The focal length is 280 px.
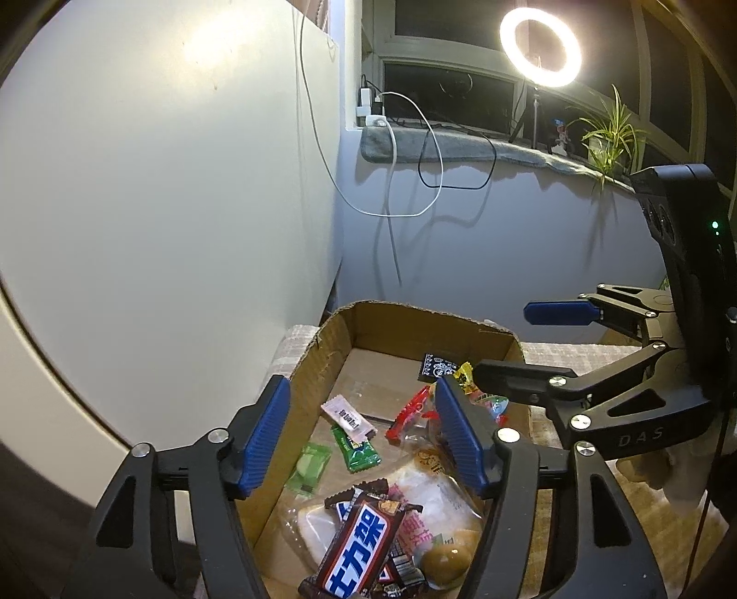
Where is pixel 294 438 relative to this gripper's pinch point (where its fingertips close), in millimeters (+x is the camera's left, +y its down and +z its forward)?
(52, 66, 64)

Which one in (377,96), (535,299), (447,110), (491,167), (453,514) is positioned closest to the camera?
(453,514)

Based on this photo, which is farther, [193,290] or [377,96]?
[377,96]

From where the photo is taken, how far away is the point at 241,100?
168 millimetres

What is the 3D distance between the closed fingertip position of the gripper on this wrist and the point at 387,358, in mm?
158

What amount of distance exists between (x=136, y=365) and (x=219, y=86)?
0.617 feet

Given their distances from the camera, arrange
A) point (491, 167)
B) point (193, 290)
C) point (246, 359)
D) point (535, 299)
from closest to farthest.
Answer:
point (193, 290), point (246, 359), point (491, 167), point (535, 299)

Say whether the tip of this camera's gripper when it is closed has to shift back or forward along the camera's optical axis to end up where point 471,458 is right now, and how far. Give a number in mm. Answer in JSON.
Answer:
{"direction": "back", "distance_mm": 60}

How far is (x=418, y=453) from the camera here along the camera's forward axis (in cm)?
17.4

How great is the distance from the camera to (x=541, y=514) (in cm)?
14.9

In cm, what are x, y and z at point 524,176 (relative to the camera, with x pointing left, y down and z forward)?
(-37.4, -30.1, 53.2)

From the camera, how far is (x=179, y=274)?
0.145m

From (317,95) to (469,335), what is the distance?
1.308 feet

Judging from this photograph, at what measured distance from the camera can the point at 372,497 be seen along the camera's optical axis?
0.117 m

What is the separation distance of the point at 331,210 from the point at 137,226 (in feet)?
1.530

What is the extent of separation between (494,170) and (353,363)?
542 millimetres

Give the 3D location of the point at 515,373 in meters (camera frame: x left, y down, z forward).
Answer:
(-0.073, 0.032, 0.119)

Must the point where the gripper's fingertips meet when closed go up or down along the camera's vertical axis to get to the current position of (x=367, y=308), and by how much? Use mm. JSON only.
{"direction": "up", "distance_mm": 32}

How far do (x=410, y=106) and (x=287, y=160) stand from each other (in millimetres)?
1145

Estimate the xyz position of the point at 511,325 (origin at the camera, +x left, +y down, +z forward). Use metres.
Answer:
(-0.456, 0.058, 0.787)

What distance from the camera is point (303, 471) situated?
0.188m

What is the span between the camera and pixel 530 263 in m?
0.660

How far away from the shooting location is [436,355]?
273mm

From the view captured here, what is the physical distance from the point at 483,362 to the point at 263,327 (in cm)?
22.1

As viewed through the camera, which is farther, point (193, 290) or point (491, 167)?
point (491, 167)

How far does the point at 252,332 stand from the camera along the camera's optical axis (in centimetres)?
25.6

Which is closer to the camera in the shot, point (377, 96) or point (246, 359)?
point (246, 359)
